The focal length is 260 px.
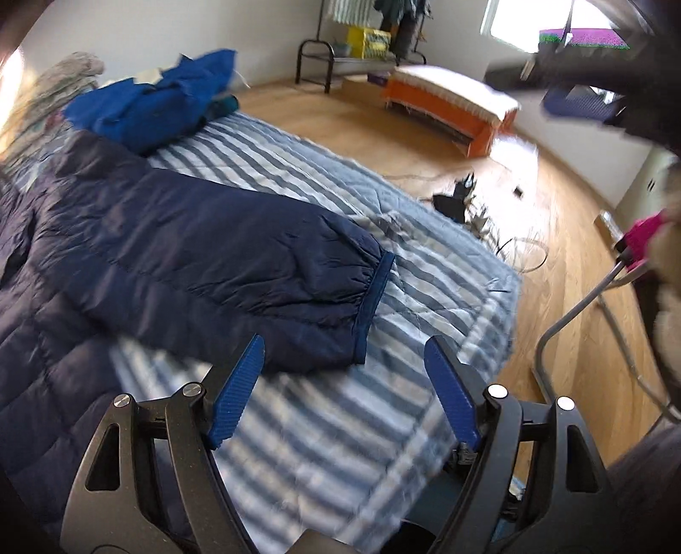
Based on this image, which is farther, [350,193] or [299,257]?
[350,193]

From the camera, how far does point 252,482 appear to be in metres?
0.12

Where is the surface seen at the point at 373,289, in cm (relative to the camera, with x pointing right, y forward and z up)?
(2.5, 19.8, -1.5)

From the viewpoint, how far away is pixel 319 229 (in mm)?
225

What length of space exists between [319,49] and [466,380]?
2117mm

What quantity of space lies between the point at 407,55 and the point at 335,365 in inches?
101.86

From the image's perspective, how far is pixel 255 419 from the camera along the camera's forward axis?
0.461 ft

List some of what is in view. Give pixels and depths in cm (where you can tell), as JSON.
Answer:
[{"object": "navy puffer jacket", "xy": [77, 264]}, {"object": "striped bedspread", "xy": [324, 448], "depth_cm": 13.4}, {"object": "elastic cuff", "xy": [375, 298], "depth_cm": 19.2}]

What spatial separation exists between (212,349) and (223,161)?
257 mm

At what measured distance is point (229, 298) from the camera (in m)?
0.18

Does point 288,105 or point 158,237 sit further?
point 288,105

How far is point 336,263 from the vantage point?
20.4 cm

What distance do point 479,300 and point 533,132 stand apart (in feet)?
8.76

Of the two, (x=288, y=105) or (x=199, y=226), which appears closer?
(x=199, y=226)

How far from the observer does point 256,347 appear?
0.10 metres

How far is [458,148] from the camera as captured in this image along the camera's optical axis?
47.73 inches

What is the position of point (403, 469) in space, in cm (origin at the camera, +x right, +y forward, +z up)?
(4.0, 12.6, -12.8)

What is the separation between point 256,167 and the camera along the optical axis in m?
0.31
